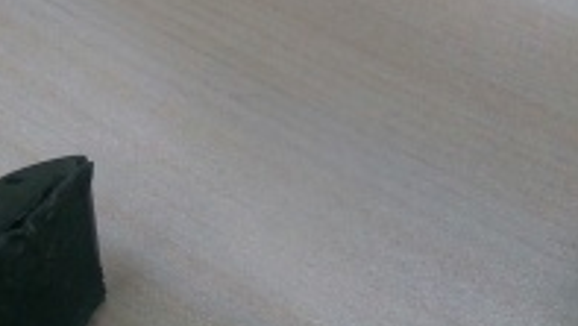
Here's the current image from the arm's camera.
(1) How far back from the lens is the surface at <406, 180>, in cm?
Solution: 11.0 cm
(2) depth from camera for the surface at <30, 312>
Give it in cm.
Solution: 7.2 cm
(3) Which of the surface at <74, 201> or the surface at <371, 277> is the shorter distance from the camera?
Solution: The surface at <74, 201>
